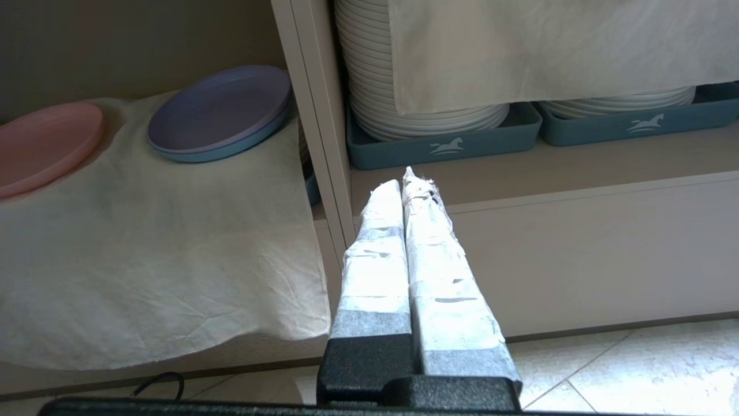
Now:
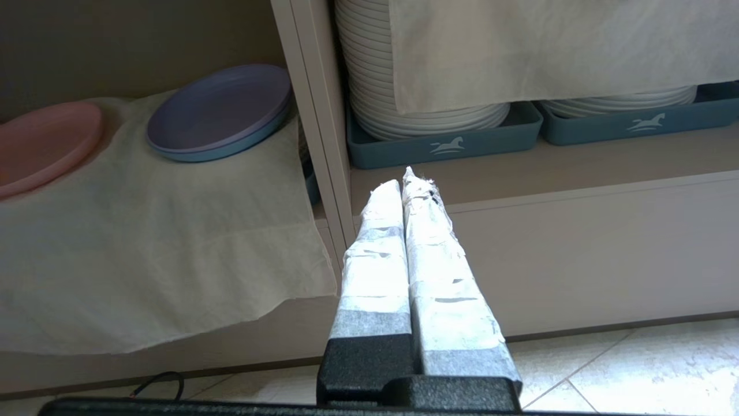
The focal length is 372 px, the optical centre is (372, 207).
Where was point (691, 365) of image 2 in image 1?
[691, 365]
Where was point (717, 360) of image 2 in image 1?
[717, 360]
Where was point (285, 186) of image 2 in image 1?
[285, 187]
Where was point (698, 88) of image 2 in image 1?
[697, 88]
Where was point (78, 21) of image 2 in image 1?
[79, 22]
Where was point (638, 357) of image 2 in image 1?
[637, 357]
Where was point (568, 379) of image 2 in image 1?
[568, 379]
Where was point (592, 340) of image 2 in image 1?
[591, 341]
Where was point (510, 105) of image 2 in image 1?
[510, 106]
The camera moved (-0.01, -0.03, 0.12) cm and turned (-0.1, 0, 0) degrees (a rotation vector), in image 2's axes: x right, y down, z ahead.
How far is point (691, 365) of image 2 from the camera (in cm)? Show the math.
Match in image 1: (691, 365)
Lens distortion: small
With the camera's turn undone = (691, 365) rotated by (0.1, 0, 0) degrees = (691, 364)
Disparity in y = 364 − 365 = -1 px, too small to triangulate
Estimated depth ≈ 61.4 cm
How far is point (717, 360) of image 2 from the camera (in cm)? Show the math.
Match in image 1: (717, 360)
Lens distortion: small
With the camera's turn undone = (717, 360) rotated by (0.1, 0, 0) degrees = (717, 359)
Disparity in y = 359 − 360 = -1 px, too small to triangulate
Estimated depth ≈ 61.5 cm
